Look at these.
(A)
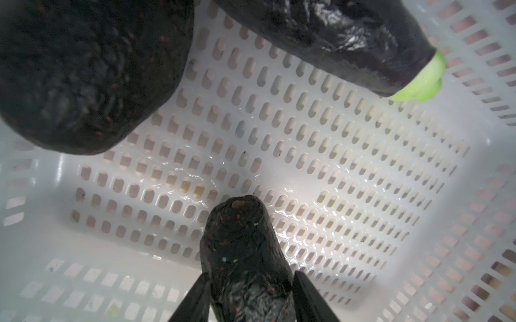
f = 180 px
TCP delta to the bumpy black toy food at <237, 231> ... left 0.6 centimetres, up 2.0 centimetres, forward 1.2 centimetres
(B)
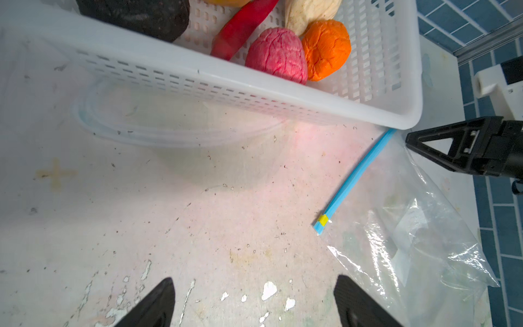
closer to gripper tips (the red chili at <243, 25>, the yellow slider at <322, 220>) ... the yellow slider
